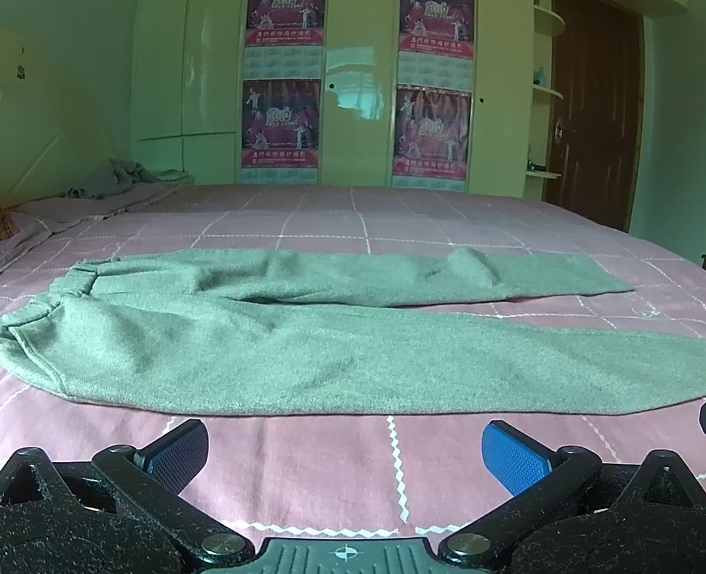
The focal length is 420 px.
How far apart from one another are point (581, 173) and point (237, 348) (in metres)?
3.266

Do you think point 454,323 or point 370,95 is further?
point 370,95

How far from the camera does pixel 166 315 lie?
1.342 ft

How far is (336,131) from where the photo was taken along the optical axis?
2.153m

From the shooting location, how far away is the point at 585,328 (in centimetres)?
44.7

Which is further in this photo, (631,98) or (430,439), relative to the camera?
(631,98)

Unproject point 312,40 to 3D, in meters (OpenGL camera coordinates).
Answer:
(-0.208, 1.334, -1.953)

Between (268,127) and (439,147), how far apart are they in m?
0.943

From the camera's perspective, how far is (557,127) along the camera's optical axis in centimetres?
269.2

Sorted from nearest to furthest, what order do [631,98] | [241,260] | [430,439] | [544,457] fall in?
1. [544,457]
2. [430,439]
3. [241,260]
4. [631,98]

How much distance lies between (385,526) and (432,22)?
2412 mm

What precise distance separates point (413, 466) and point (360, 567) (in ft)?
0.647

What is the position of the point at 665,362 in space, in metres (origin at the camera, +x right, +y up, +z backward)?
(0.357, -0.076, -0.371)

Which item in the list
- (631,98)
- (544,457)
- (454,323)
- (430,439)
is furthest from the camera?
(631,98)

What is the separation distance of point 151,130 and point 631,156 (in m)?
3.534

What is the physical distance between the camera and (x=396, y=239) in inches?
30.75

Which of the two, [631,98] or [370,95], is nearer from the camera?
[370,95]

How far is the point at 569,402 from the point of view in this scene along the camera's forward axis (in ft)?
0.988

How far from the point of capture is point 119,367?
30.3 cm

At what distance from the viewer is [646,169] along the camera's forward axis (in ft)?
9.032

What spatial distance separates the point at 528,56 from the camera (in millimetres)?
2026

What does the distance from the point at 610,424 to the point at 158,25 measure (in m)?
2.576

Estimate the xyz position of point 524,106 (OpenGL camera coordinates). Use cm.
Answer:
(100.5, 107.7, -214.6)
